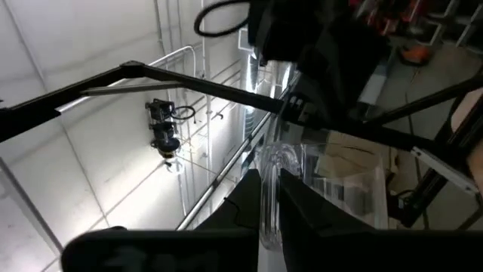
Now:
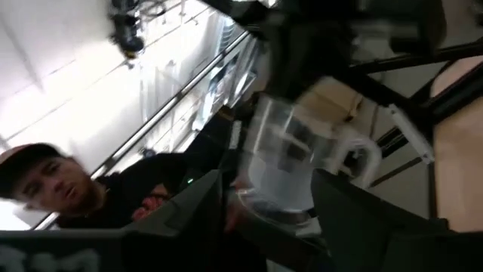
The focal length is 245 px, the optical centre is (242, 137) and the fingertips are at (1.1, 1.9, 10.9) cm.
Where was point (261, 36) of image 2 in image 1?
[281, 114]
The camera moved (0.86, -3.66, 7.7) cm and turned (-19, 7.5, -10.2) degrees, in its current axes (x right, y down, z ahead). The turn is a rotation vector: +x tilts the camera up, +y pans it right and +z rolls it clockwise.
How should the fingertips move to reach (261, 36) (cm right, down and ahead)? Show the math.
Match in image 1: (281, 114)
Lens distortion: small
Without the rotation = (281, 114) rotated by (19, -7.5, 10.2) degrees = (262, 33)
Shift in y = 33 - 36 = -3 px, too small to triangulate
Depth by eye ≈ 27.4 cm
Right of the camera = (x - centre x) × depth / focal length = (261 - 242) × 27.4 / 245 = 2.1 cm
Down from the camera = (y - centre y) × depth / focal length = (36 - 137) × 27.4 / 245 = -11.3 cm
From the fingertips = (right, down, depth) - fingertips = (2.1, -11.3, 27.4) - (1.1, 1.9, 10.9) = (1.0, -13.2, 16.5) cm
Between the fingers? no
